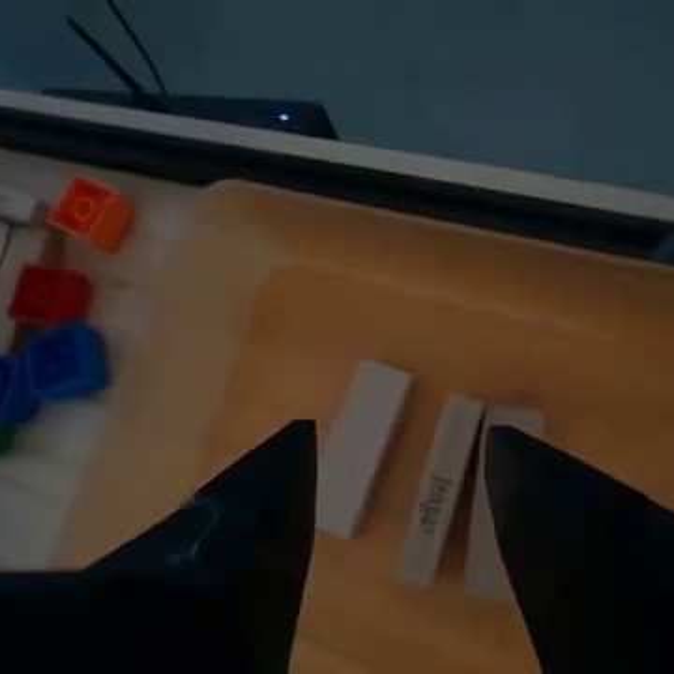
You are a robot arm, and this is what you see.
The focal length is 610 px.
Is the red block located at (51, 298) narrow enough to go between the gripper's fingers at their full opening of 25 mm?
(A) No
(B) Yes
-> A
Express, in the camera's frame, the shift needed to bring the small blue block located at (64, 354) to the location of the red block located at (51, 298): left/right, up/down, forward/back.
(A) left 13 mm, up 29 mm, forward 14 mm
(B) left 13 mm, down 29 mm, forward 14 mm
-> A
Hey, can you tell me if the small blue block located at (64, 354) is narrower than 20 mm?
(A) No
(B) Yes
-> A
